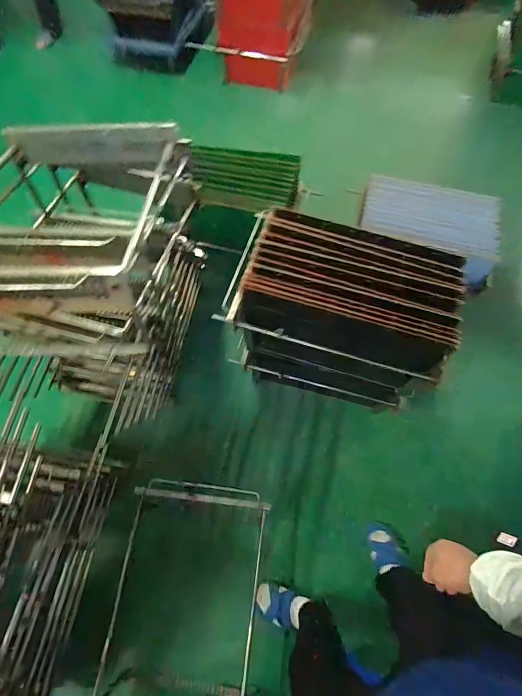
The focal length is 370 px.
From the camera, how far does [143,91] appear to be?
2.20 m

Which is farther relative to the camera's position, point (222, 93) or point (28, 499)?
point (222, 93)

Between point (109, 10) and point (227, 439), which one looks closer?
point (227, 439)

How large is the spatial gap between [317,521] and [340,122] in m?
2.39

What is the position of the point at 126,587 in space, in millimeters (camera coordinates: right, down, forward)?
(-432, 771, 1194)

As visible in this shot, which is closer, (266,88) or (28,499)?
(28,499)

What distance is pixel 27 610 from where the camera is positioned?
0.82 meters

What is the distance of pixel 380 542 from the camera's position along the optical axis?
1304 millimetres

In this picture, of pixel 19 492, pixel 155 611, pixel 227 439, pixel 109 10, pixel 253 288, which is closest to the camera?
pixel 19 492

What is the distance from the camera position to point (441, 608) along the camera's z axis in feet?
3.16

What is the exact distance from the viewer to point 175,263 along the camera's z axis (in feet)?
3.83

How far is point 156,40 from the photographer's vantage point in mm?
2110

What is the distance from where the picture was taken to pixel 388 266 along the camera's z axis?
0.98 metres

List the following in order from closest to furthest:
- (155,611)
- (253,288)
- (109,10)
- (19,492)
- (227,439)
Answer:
1. (19,492)
2. (253,288)
3. (155,611)
4. (227,439)
5. (109,10)

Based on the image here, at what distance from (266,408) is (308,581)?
0.61 metres

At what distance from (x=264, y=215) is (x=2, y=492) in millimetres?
914

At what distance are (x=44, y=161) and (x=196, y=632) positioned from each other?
143.1 cm

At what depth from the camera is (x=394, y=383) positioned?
4.359 ft

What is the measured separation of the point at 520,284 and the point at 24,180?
248.3 cm

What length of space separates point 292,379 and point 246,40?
1.82 m

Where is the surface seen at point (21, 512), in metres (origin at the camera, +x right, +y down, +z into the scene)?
(-0.485, 0.333, 0.751)

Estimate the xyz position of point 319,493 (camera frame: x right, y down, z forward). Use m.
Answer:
(0.219, 0.544, 1.393)

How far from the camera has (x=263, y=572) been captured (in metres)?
1.25
